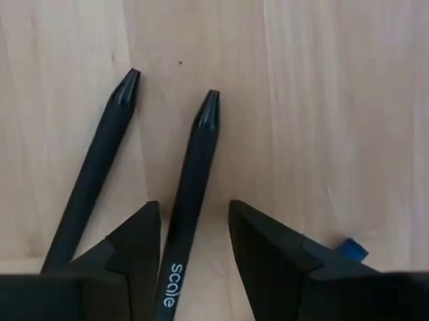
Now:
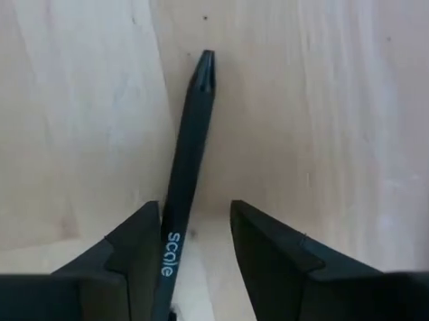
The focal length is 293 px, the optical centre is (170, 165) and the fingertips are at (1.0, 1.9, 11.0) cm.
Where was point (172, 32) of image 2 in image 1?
[148, 73]
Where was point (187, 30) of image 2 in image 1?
[163, 72]
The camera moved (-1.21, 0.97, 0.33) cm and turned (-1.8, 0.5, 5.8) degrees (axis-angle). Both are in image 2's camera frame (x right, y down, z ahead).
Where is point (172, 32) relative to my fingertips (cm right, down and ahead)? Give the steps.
In image 1: (148, 73)
Lens distortion: small
Without the rotation = (148, 73) rotated by (1.8, -0.5, -5.8) degrees = (135, 66)
Disparity in x = 135 - 172 = -37 px
Pixels from centre = 135 - 170 = -35 px
Depth = (focal length × move right - pixels from centre × move ahead) / disparity = (293 × (-1.21) - (-35) × 0.33) / (-37) = (-354.53 - (-11.55)) / (-37) = -342.98 / (-37) = 9.3 cm
Right of the camera = (x - centre x) × depth / focal length = (172 - 170) × 9.3 / 293 = 0.1 cm
Down from the camera = (y - centre y) × depth / focal length = (32 - 165) × 9.3 / 293 = -4.2 cm
Offset = (right, down, depth) - fingertips = (0.1, -4.2, 9.3) - (1.0, 1.9, 11.0) = (-0.9, -6.1, -1.7) cm
Is that point where the fingertips would close? no
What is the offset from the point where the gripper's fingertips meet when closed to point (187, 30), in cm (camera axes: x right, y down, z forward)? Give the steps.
In image 1: (163, 72)
Lens distortion: small
Without the rotation = (163, 72) rotated by (1.8, -0.5, -5.8) degrees = (150, 63)
Disparity in x = 150 - 187 = -37 px
Pixels from centre = 150 - 170 = -20 px
Depth = (focal length × move right - pixels from centre × move ahead) / disparity = (293 × (-1.21) - (-20) × 0.33) / (-37) = (-354.53 - (-6.6)) / (-37) = -347.93 / (-37) = 9.4 cm
Right of the camera = (x - centre x) × depth / focal length = (187 - 170) × 9.4 / 293 = 0.5 cm
Down from the camera = (y - centre y) × depth / focal length = (30 - 165) × 9.4 / 293 = -4.3 cm
Offset = (right, down, depth) - fingertips = (0.5, -4.3, 9.4) - (1.0, 1.9, 11.0) = (-0.5, -6.2, -1.6) cm
Is that point where the fingertips would close? no
